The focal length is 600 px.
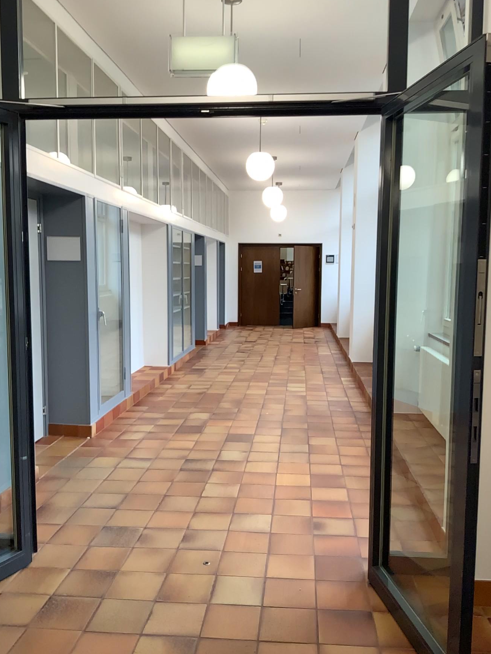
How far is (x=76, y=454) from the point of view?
4.85m

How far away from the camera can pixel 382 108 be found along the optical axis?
8.50 feet

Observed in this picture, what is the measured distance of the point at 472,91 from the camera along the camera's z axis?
1.99 m

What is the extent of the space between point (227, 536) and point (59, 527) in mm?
993

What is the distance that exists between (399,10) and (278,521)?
2840 millimetres

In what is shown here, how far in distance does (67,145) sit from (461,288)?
13.1 feet

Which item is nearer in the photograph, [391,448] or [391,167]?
[391,167]

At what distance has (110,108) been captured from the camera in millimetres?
2930

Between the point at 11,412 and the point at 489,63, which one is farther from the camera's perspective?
the point at 11,412

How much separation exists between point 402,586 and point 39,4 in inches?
173

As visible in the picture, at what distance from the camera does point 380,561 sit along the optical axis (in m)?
2.93

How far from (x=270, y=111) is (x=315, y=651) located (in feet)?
8.03

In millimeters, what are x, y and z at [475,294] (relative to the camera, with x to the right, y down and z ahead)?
(756, -108, 1959)

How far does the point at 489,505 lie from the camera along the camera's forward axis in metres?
2.65

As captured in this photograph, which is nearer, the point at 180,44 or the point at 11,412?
the point at 180,44

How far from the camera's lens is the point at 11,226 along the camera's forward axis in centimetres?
307

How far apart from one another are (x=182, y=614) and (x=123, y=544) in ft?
2.51

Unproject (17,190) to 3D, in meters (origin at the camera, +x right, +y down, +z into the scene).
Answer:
(-1.16, -0.69, 3.04)

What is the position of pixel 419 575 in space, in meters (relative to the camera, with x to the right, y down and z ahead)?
(0.83, 1.19, 2.87)

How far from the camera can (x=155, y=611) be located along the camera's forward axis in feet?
8.84

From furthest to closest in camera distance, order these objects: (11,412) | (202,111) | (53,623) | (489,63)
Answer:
(11,412), (202,111), (53,623), (489,63)

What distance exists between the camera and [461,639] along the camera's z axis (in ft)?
6.83

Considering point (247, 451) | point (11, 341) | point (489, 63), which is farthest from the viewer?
point (247, 451)
